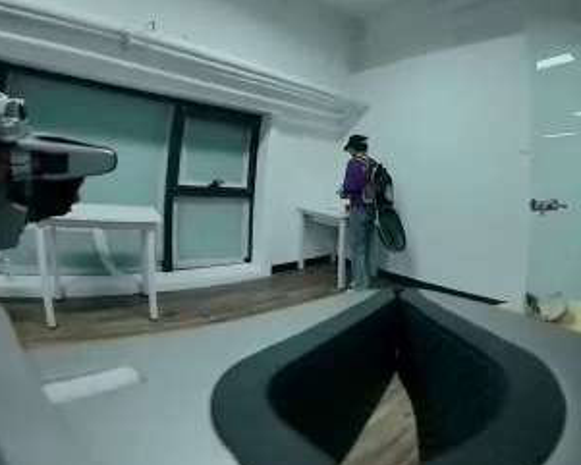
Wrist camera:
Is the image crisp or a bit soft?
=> A bit soft
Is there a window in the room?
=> Yes, there is
Compute the depth of the person at pixel (361,191) in camera coordinates. Roughly is fine.
=> 9 ft
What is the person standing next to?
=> A white table
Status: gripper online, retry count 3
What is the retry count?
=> The retry count is 3.
Quick one: how much further out is the spot at pixel (261,101) than the spot at pixel (479,247)? Roughly is fine.
=> 2 ft
Check whether the distance from the camera to the spot at pixel (315,74) exceeds 20 ft.
=> No
Give me the range from the camera to the spot at pixel (336,176). Roughly is fine.
=> 12 ft
